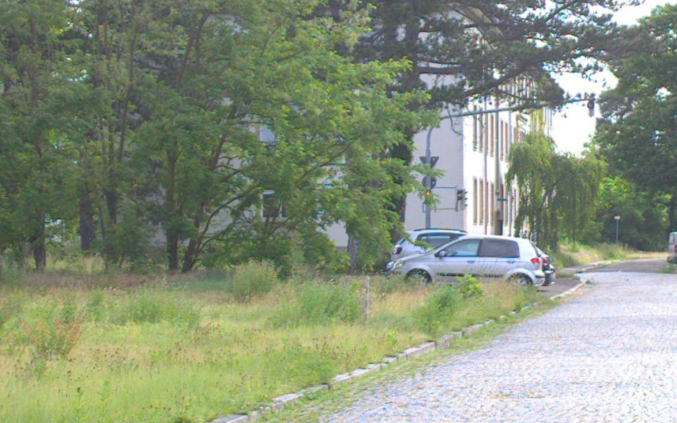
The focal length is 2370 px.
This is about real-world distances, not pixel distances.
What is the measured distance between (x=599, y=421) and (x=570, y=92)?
5631 centimetres

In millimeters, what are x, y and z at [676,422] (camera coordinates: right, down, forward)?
(2615, 1625, 18216)

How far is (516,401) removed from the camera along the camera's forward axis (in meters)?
21.0

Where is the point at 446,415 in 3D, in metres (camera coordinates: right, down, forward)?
(0.92, 1.72, 20.14)

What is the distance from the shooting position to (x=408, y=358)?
94.4 feet

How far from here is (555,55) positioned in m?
74.2

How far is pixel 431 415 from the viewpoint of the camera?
20.2 m

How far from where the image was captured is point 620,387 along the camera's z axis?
22.8m

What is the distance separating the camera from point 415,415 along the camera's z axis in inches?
797

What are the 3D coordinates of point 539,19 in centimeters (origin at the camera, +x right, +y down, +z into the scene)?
(671, -639, 7909)

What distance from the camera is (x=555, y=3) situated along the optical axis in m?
78.3

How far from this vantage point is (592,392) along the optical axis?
75.1ft

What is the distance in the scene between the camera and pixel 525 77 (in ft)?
248
